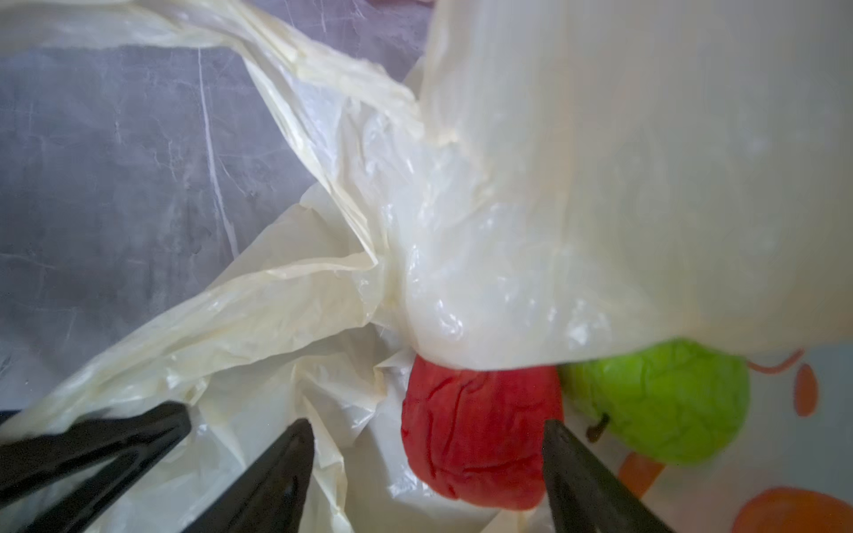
Q: Would shifting the green apple to the right, in the camera's view, reduce its clearance from the red fruit at <475, 417>?
A: no
Q: Gripper shoves the green apple sideways, camera view: which way does it go, right or left?
A: right
